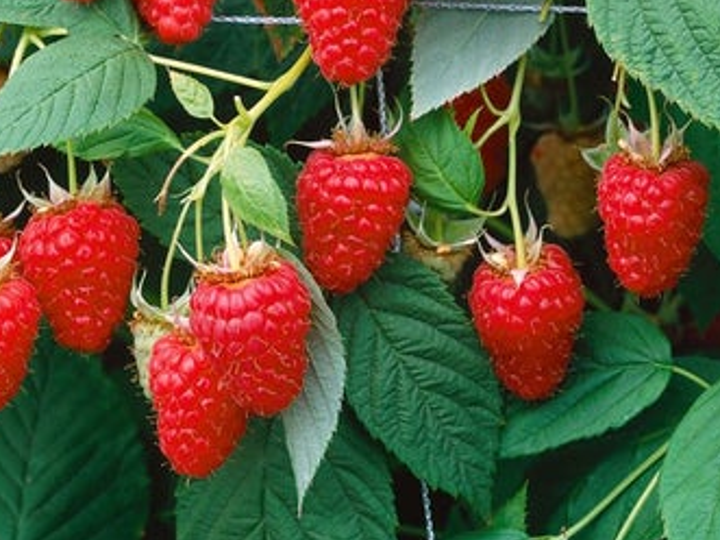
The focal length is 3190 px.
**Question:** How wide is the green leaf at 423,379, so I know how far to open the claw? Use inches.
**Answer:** 1.0 in

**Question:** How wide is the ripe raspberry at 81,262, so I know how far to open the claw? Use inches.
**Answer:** 0.7 in

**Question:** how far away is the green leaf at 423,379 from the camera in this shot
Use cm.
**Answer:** 54.4 cm

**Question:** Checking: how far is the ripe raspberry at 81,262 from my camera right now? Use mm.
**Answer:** 524 mm

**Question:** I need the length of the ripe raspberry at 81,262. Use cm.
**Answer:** 2.9 cm

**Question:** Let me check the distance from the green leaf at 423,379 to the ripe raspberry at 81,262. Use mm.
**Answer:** 64 mm

